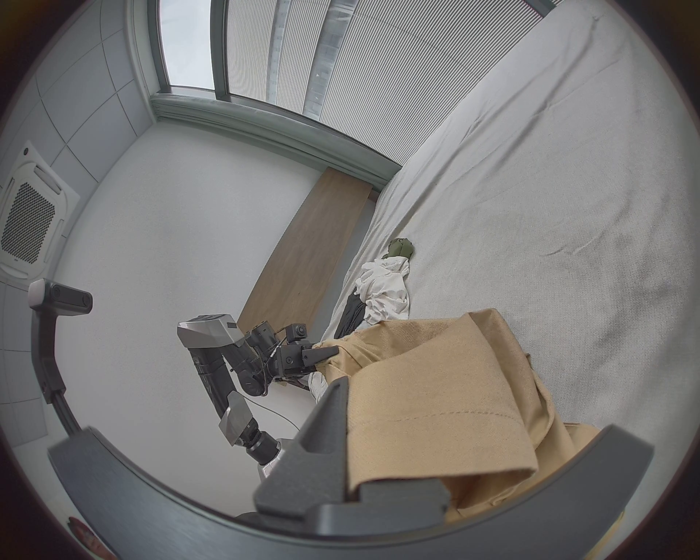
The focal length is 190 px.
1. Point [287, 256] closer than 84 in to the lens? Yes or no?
Yes
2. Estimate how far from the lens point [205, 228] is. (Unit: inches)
About 40.8 in
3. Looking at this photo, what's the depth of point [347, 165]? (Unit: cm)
About 126.5 cm
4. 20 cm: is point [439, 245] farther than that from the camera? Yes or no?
Yes
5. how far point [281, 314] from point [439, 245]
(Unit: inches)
About 35.4 in
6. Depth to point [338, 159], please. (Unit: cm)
About 122.8 cm
